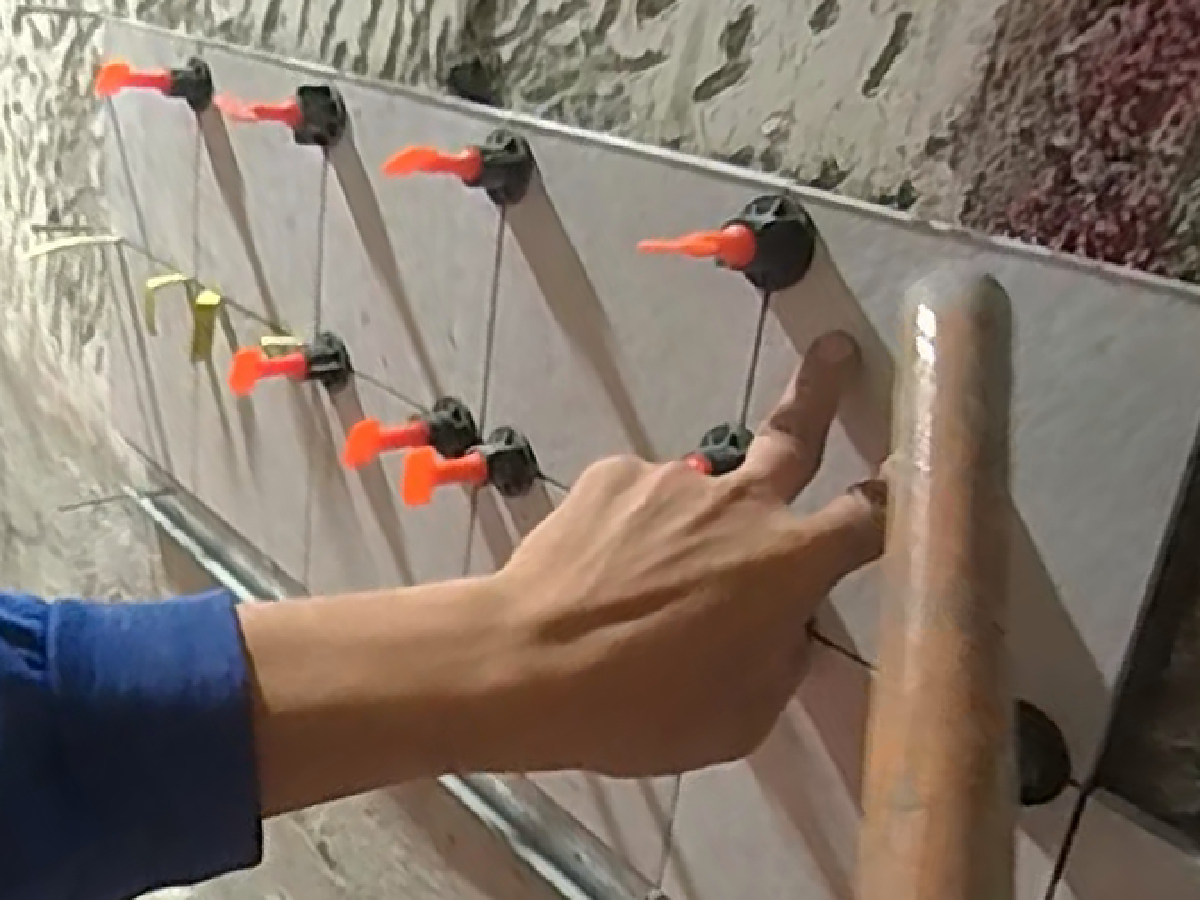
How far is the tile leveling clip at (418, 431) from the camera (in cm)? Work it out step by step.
Edges: (344, 443), (477, 429)
Physical span ≈ 6.3 cm
Span in the image = √((477 − 344)² + (443 − 429)²) = 134 px
Focal length ≈ 1170 px
Distance from the camera = focal length × physical span / span in the image = 1170 × 6.3 / 134 = 55.0 cm
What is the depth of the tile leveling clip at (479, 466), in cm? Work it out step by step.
Edges: (401, 473), (537, 460)
Physical span ≈ 6.0 cm
Span in the image = √((537 − 401)² + (473 − 460)²) = 137 px
Distance from the camera = focal length × physical span / span in the image = 1170 × 6.0 / 137 = 51.2 cm
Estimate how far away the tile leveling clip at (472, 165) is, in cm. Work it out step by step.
Edges: (392, 155), (526, 192)
Physical span ≈ 5.8 cm
Span in the image = √((526 − 392)² + (192 − 155)²) = 139 px
Distance from the camera = focal length × physical span / span in the image = 1170 × 5.8 / 139 = 48.8 cm
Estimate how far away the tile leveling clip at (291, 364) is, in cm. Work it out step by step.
Edges: (227, 381), (350, 358)
Physical span ≈ 6.7 cm
Span in the image = √((350 − 227)² + (381 − 358)²) = 125 px
Distance from the camera = focal length × physical span / span in the image = 1170 × 6.7 / 125 = 62.7 cm
